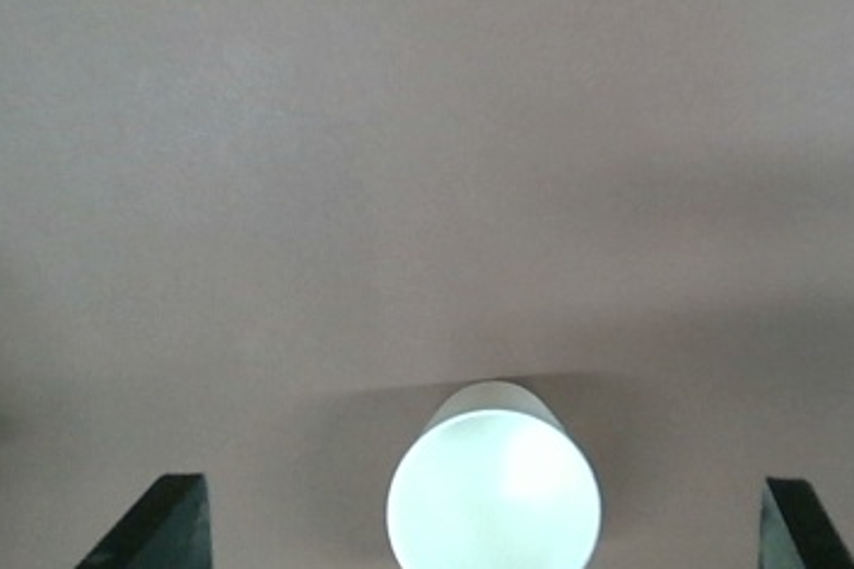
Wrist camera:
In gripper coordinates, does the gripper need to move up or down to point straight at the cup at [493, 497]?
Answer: down
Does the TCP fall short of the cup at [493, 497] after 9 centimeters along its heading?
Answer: yes
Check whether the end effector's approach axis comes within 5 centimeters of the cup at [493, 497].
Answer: no
